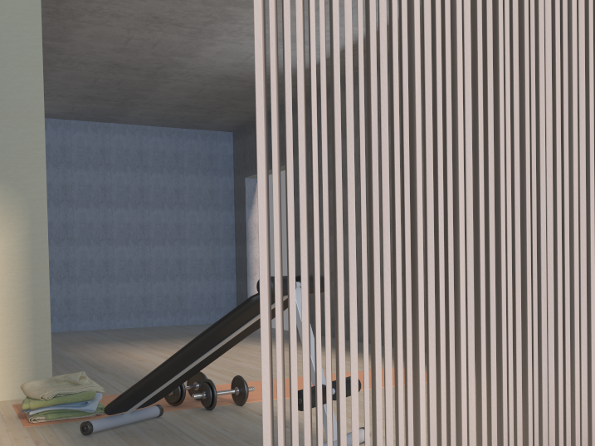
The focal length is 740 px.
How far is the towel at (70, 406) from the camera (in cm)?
401.3
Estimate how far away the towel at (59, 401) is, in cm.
399.2
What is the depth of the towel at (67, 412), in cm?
403.7
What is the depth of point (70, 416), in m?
4.014
